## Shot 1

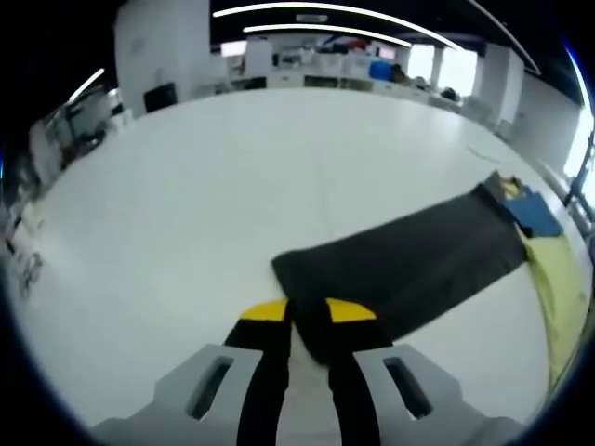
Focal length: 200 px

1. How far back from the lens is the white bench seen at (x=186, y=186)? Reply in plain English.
Somewhere near 20.8 cm.
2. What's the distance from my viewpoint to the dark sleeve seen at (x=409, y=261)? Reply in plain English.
Its depth is about 13.9 cm.
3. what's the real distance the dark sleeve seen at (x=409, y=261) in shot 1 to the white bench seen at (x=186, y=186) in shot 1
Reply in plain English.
approx 24.9 cm
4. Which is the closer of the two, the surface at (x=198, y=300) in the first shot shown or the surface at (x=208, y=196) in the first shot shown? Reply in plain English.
Pretty sure it's the surface at (x=198, y=300) in the first shot shown.
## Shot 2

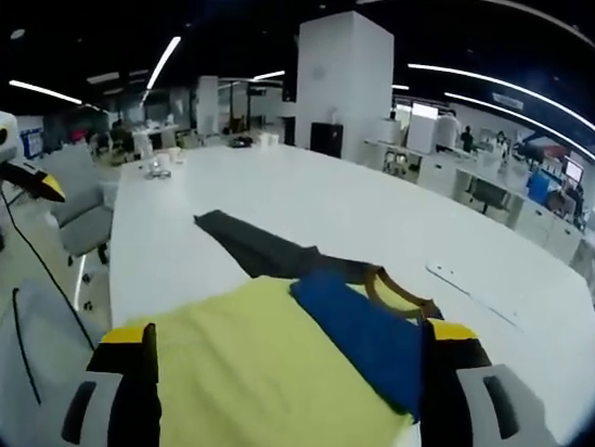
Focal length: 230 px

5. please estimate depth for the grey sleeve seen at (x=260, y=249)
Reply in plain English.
Close to 47.5 cm.
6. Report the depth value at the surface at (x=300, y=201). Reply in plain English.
Maybe 70.5 cm.
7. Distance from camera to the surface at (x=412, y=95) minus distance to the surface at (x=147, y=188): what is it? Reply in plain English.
Close to 450.6 cm.
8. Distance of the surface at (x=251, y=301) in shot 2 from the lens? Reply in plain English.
I'd estimate 33.7 cm.
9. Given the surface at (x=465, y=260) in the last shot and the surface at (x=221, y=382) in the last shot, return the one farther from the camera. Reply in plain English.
The surface at (x=465, y=260) in the last shot is the more distant one.
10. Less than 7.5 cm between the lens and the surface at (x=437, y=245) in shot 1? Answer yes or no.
no
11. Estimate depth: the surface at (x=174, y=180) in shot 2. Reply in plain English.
That's 86.0 cm.
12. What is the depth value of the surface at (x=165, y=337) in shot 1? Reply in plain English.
9.1 cm from the camera.
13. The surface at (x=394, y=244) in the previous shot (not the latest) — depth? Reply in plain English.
15.2 cm, roughly.
